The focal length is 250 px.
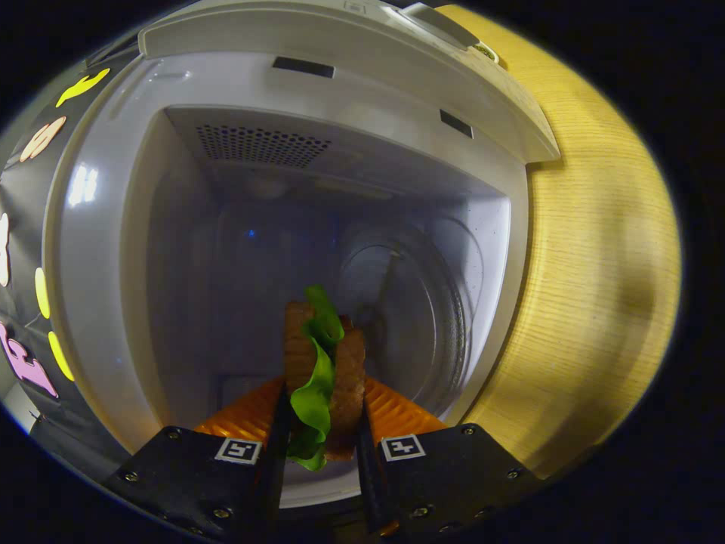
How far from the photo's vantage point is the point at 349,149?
0.09m

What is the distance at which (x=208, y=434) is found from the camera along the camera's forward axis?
52 millimetres

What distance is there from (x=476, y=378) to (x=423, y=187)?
15.1 centimetres

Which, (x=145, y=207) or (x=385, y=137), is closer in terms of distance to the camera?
(x=145, y=207)

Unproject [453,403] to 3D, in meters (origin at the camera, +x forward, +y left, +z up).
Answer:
(0.147, -0.073, -0.108)

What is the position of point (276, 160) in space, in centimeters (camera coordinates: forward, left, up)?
(10.2, 4.0, 6.3)

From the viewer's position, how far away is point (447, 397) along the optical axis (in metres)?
0.15

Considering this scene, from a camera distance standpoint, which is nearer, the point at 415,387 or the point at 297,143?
the point at 297,143

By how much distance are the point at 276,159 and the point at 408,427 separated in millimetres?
149

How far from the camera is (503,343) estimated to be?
0.546ft

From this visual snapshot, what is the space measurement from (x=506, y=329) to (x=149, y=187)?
0.702 feet

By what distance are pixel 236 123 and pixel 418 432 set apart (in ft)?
0.47

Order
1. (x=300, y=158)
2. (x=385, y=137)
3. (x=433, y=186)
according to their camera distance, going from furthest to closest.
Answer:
(x=433, y=186) > (x=300, y=158) > (x=385, y=137)

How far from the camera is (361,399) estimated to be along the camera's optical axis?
98mm

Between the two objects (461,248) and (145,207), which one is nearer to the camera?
(145,207)

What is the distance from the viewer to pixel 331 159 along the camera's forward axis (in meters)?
0.10

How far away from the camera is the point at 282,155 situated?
0.10 meters

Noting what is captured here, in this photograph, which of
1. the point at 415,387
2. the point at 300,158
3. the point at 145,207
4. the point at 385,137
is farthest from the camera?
the point at 415,387

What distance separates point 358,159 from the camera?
9.9 cm

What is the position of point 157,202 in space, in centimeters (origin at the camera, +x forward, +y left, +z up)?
(6.2, 7.4, 3.1)

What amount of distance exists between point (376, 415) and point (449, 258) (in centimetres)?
12.2

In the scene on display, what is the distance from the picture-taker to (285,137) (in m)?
0.07

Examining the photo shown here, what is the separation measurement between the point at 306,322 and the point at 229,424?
0.220ft
